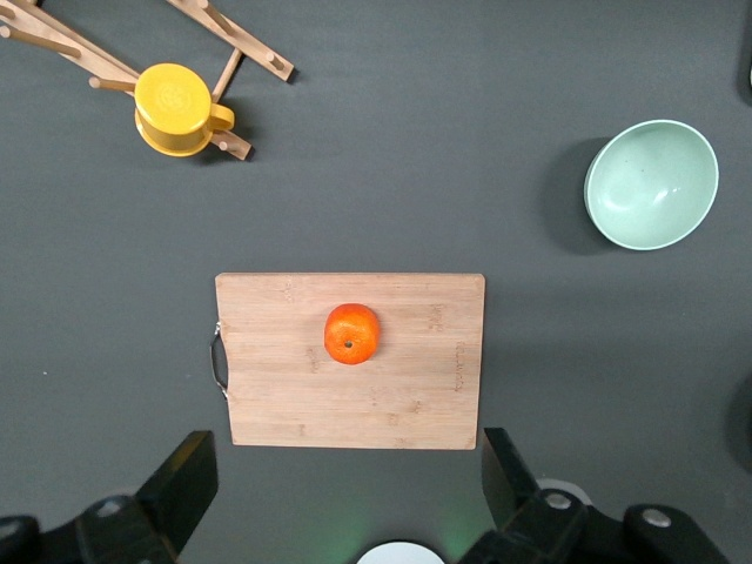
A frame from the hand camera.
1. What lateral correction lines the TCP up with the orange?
left 2.3 centimeters
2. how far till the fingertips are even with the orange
35.2 centimeters
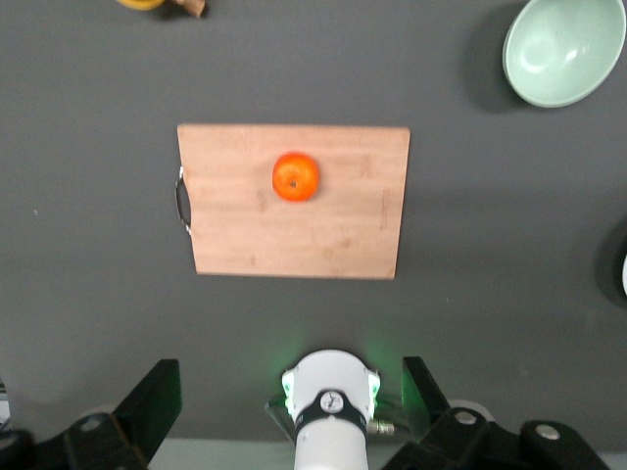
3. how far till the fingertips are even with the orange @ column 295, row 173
35.5 centimeters
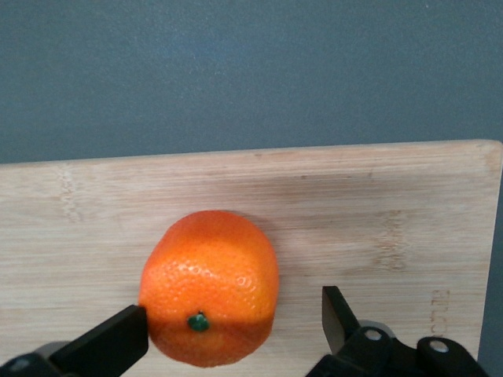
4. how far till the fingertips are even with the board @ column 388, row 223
0.8 centimeters
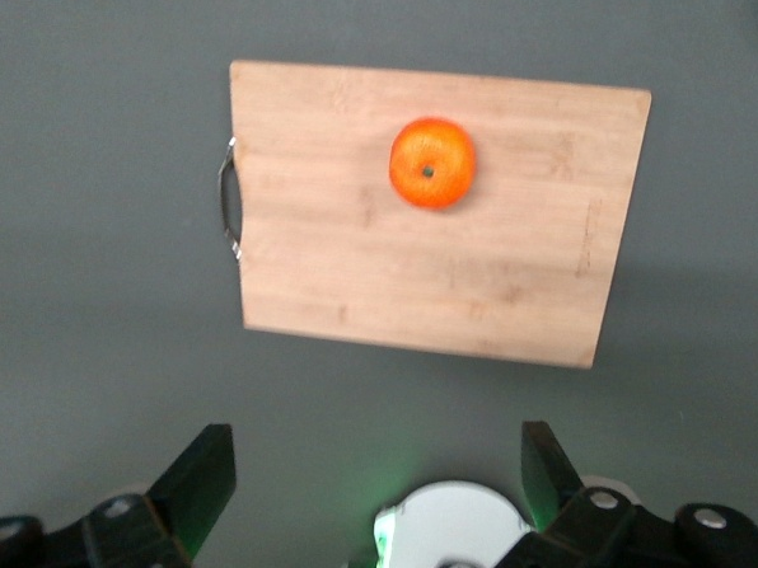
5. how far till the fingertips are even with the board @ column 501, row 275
26.7 centimeters
